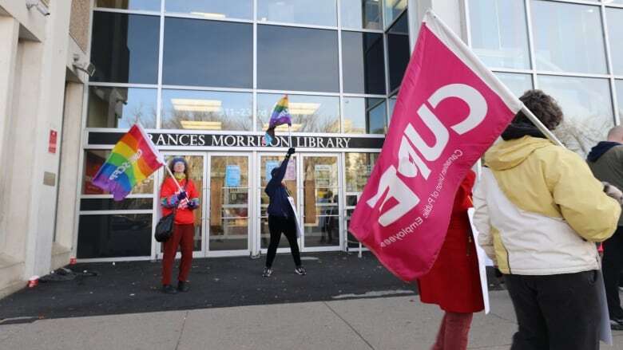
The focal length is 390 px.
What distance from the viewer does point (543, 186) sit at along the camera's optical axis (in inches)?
71.3

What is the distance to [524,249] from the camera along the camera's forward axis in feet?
6.12

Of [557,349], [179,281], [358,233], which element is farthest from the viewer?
[179,281]

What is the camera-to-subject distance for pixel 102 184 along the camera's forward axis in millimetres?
5645

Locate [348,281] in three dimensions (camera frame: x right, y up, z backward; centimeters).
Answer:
(59, -169, -623)

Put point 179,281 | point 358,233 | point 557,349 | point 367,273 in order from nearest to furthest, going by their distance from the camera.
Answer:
point 557,349
point 358,233
point 179,281
point 367,273

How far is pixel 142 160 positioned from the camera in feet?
18.3

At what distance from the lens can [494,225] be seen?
2039 millimetres

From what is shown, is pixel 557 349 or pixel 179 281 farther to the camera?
pixel 179 281

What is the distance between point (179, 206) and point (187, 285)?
4.48 ft

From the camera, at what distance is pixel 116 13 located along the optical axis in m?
9.14

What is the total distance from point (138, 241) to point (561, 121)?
8.38m

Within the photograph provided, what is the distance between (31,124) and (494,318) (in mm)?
7095

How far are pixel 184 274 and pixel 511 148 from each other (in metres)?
4.77

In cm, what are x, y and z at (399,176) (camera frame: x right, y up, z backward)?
(49, -1, -217)

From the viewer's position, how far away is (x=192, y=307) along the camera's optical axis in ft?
15.6

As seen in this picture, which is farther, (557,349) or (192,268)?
(192,268)

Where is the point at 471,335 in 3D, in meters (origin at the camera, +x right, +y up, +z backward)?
(1.52, -1.52, -3.72)

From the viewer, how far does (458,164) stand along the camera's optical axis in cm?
207

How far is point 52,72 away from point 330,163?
5.90m

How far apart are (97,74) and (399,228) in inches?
353

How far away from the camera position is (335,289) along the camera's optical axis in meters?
5.62

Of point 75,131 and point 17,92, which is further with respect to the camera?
point 75,131
